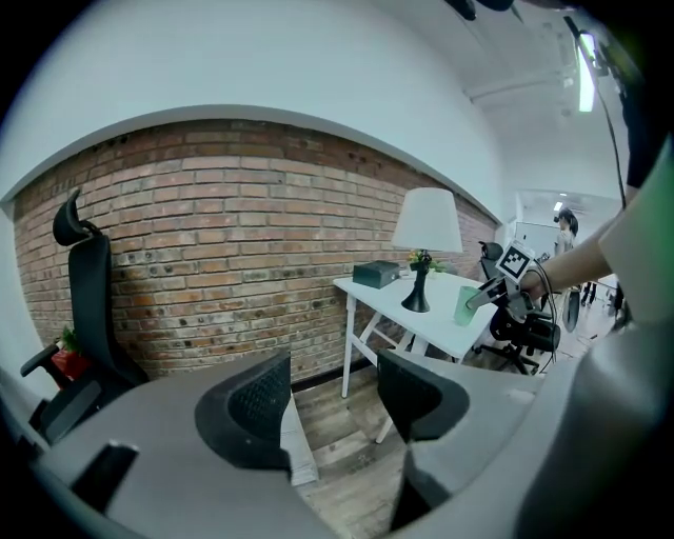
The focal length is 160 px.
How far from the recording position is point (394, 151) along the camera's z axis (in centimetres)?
70.0

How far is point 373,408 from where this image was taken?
777 mm

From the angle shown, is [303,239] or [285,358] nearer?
[285,358]

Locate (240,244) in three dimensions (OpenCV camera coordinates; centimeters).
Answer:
(-38.9, -10.3, 58.9)

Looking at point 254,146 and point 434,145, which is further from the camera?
point 434,145

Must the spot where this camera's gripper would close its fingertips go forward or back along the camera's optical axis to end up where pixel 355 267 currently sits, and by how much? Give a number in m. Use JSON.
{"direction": "forward", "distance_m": 0.616}

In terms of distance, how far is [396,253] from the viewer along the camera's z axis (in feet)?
3.278

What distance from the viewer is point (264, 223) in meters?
0.615

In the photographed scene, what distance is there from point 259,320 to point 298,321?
19.4 cm

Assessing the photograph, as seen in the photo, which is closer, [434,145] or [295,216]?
[295,216]

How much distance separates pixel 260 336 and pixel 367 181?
968 mm

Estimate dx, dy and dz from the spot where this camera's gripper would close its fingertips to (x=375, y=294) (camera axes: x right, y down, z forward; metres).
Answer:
(0.145, 0.042, 0.504)

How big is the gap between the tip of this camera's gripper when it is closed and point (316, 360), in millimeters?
948

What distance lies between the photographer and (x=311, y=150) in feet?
2.042

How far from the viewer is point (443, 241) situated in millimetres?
360

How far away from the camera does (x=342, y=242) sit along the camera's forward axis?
0.803m

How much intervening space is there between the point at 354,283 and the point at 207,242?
64.5 centimetres

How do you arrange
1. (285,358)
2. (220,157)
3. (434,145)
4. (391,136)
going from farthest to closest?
(434,145)
(391,136)
(220,157)
(285,358)

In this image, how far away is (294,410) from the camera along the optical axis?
46.7cm

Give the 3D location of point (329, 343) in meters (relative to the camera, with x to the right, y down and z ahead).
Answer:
(-0.045, 0.447, 0.914)

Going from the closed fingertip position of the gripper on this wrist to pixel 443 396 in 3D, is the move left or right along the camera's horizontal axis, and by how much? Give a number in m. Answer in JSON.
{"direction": "right", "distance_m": 0.029}

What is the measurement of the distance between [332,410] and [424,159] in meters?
1.594

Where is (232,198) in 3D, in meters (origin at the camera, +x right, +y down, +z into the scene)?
(-0.411, -0.283, 0.535)

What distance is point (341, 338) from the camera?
37.45 inches

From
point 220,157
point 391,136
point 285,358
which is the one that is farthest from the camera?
point 391,136

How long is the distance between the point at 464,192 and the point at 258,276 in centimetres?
171.9

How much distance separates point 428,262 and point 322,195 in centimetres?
53.5
